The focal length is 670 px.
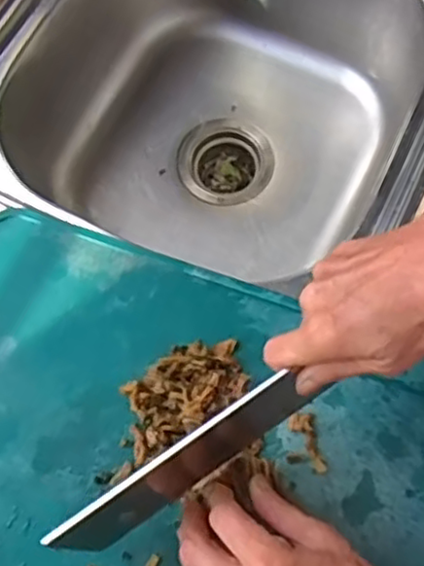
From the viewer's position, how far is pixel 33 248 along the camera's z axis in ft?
1.647

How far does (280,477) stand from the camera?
1.480 feet

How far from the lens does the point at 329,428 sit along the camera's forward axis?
45.5cm

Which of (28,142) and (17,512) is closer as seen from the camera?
(17,512)

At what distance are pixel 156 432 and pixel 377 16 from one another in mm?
488

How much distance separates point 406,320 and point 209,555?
0.539ft

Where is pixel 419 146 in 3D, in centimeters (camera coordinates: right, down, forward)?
(17.3, -11.4, 53.7)

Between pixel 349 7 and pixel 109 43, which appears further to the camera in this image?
pixel 109 43

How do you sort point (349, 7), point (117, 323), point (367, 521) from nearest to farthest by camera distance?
point (367, 521), point (117, 323), point (349, 7)

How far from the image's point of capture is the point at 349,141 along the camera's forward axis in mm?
764

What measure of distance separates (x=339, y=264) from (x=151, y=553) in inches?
8.95

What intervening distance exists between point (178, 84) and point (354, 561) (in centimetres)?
60.2

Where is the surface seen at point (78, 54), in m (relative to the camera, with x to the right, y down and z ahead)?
(-0.152, -0.261, 0.743)

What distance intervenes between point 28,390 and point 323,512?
214mm

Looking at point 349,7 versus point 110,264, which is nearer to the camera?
point 110,264

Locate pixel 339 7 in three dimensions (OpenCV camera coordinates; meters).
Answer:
(0.140, -0.303, 0.697)

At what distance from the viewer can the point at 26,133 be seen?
0.768m

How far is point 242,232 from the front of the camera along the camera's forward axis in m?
0.734

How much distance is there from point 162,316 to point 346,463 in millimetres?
160

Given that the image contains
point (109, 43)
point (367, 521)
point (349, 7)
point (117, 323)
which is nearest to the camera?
point (367, 521)

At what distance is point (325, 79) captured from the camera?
767 millimetres

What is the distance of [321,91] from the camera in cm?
77.4

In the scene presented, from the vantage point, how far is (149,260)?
496 millimetres
